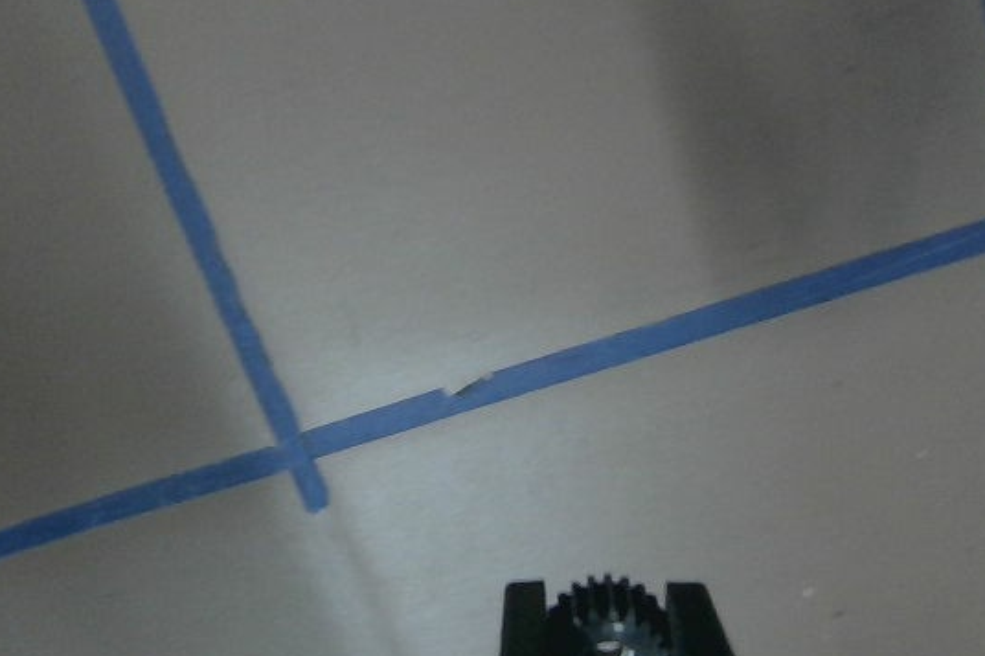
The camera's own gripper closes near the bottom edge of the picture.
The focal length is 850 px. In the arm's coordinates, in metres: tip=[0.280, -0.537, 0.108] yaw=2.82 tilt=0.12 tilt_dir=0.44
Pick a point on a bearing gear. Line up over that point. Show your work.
Bearing gear: at (605, 627)
Going straight down, the gripper lands at: (607, 642)
Offset right in the picture ≈ 0.000 m
Offset up in the picture ≈ 0.010 m
Picture right, in the arm's axes = (cos(yaw), sin(yaw)) = (cos(2.82), sin(2.82)) = (-0.949, 0.316)
Picture up, in the arm's axes = (-sin(yaw), cos(yaw)) = (-0.316, -0.949)
Move = offset right × picture right + offset up × picture up = 0.000 × (-0.949, 0.316) + 0.010 × (-0.316, -0.949) = (-0.003, -0.009) m
New position = tip + move = (0.280, -0.537) + (-0.003, -0.009) = (0.277, -0.546) m
Length of the move = √((-0.003)² + (-0.009)²) = 0.009 m
Already lined up (within 0.02 m)? 0.009 < 0.02, so yes
